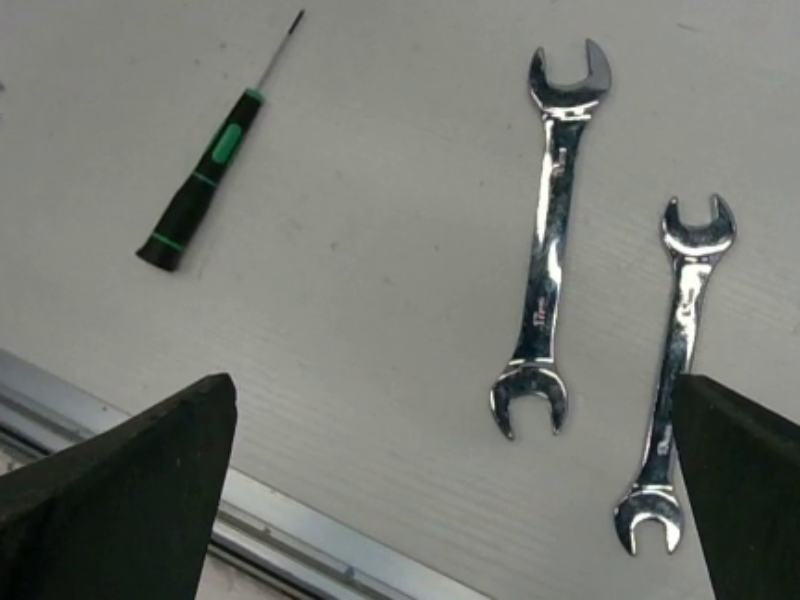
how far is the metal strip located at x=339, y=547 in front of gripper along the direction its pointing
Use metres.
0.049 metres.
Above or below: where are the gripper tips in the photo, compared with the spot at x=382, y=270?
Below.
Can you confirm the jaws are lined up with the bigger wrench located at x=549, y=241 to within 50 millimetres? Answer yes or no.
No.
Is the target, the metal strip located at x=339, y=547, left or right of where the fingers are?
Left.
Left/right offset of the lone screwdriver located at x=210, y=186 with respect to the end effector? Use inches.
Left: 4.6 inches.
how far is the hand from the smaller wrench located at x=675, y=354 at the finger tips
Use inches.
7.5 inches.
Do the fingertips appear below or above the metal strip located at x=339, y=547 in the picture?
Above.
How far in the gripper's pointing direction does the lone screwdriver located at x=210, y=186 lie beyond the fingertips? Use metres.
0.189 metres.
